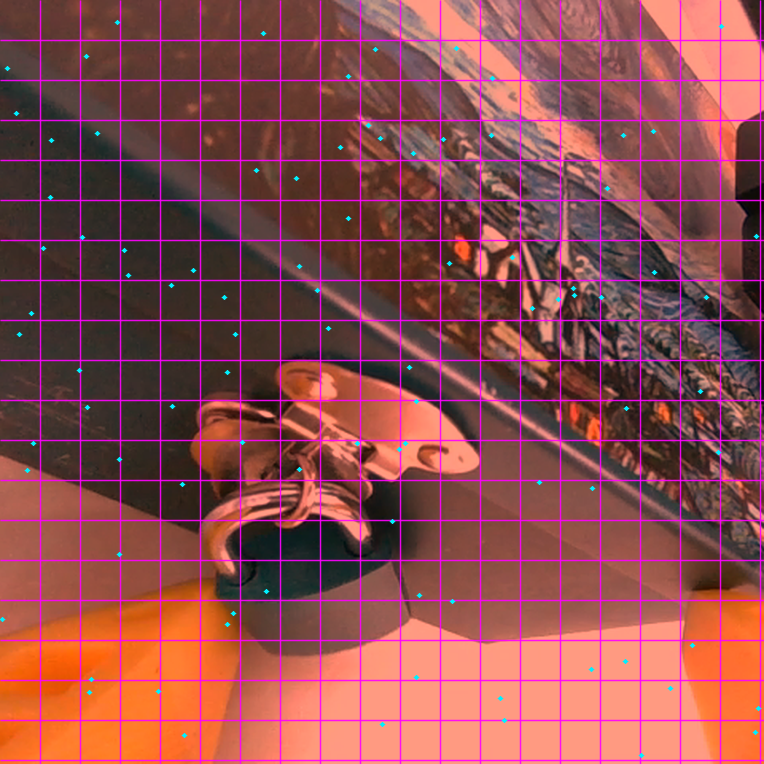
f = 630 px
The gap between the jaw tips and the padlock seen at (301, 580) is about 3 cm.
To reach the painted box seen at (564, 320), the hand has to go right.
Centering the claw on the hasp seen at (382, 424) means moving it 1 cm to the left and 4 cm up.
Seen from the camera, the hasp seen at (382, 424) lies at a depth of 6 cm.
